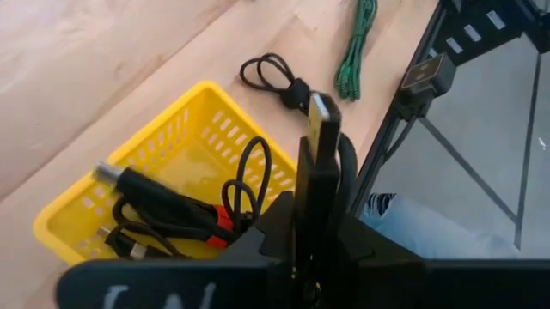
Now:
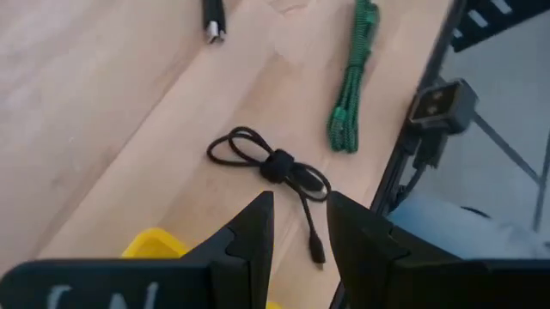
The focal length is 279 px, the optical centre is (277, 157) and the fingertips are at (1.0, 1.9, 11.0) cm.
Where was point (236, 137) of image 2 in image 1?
[266, 62]
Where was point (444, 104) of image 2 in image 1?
[430, 71]
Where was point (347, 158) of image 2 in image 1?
[351, 106]
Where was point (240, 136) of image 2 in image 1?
[269, 61]
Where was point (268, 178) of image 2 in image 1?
[286, 104]
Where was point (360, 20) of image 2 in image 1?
[362, 5]
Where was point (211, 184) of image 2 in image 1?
[239, 101]
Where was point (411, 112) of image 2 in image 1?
[402, 82]
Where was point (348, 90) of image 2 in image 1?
[352, 52]
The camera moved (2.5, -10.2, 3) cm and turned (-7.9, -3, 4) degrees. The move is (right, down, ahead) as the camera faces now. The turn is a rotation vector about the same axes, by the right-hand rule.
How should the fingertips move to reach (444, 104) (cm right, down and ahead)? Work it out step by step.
Same point in image 1: (430, 71)
Lens distortion: small
With the camera's turn undone = (430, 71) rotated by (7.9, 3, -4) degrees = (451, 11)
Shift in y = 11 - 104 = -93 px
Pixels from centre = 11 - 157 = -146 px
Depth = (focal length * move down - pixels from centre * move ahead) / shift = (279 * (-10.2) - (-146) * 3) / (-93) = (-2845.8 - (-438)) / (-93) = -2407.8 / (-93) = 25.9 cm
Right of the camera: about 15.7 cm
Down from the camera: about -5.0 cm
From the fingertips = (right, down, depth) - fingertips = (15.7, -5.0, 25.9) - (1.0, 1.9, 11.0) = (14.7, -6.9, 14.9) cm
If I closed now, would that point be between the fingertips? no
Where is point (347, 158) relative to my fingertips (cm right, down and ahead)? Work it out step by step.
Same point in image 1: (351, 106)
Lens distortion: small
With the camera's turn undone = (351, 106) rotated by (7.9, 3, -4) degrees = (365, 58)
Shift in y = 58 - 158 = -100 px
Pixels from centre = 58 - 157 = -99 px
Depth = (focal length * move down - pixels from centre * move ahead) / shift = (279 * (-10.2) - (-99) * 3) / (-100) = (-2845.8 - (-297)) / (-100) = -2548.8 / (-100) = 25.5 cm
Right of the camera = (x - centre x) * depth / focal length = (347 - 277) * 25.5 / 279 = 6.4 cm
Down from the camera = (y - centre y) * depth / focal length = (158 - 157) * 25.5 / 279 = 0.1 cm
From the fingertips = (right, down, depth) - fingertips = (6.4, 0.1, 25.5) - (1.0, 1.9, 11.0) = (5.4, -1.8, 14.5) cm
If I closed now, would that point be between the fingertips? no
